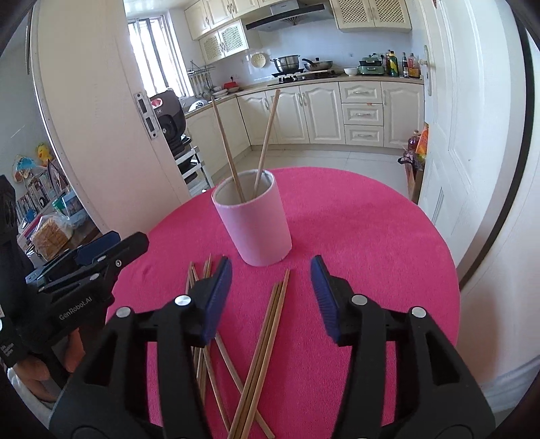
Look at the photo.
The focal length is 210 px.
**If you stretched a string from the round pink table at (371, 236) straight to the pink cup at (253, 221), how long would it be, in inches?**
~6.7 inches

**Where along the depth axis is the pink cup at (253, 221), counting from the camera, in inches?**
~9.3 inches

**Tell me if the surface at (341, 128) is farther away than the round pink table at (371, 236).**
Yes

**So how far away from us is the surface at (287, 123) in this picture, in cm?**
~222.0 centimetres

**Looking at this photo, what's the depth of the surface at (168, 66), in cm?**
~203.8 centimetres

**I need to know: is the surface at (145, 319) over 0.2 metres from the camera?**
No

